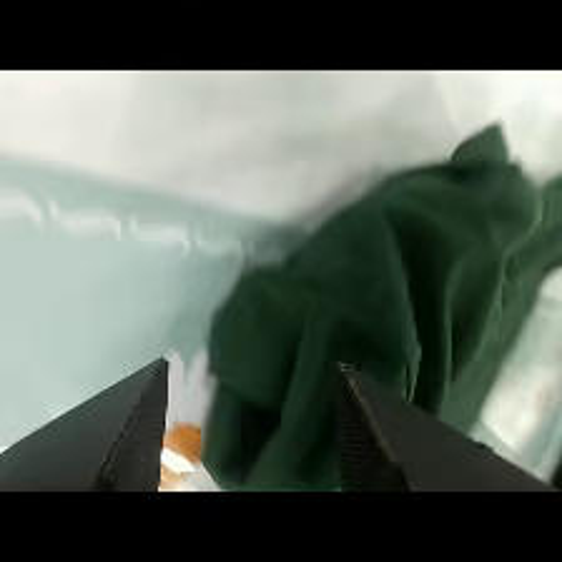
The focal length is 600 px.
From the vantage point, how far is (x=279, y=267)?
1.011ft

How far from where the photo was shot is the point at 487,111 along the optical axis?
0.41 m

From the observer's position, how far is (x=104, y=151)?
0.727 feet

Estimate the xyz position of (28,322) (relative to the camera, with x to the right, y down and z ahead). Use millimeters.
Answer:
(-84, 11, 217)

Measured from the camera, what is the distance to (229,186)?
27.0 centimetres

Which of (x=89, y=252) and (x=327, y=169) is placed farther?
(x=327, y=169)

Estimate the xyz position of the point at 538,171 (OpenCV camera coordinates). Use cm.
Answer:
(23.3, -10.0, 50.8)

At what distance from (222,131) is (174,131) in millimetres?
25

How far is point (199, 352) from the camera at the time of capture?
0.29 m

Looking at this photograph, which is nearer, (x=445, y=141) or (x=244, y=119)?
(x=244, y=119)

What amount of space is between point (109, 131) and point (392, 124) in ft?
0.60

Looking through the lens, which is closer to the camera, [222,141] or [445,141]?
[222,141]

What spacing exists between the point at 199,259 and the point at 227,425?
0.09m

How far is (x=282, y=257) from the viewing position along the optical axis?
311 mm

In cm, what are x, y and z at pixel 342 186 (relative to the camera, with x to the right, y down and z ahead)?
(4.4, -5.7, 32.8)

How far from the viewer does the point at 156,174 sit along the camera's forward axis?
0.24 meters

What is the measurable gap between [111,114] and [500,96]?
0.30 m

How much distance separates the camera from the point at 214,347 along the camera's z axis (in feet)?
0.96

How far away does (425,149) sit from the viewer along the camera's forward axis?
1.226 ft

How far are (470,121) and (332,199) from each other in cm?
14.2

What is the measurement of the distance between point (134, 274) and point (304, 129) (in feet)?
0.37
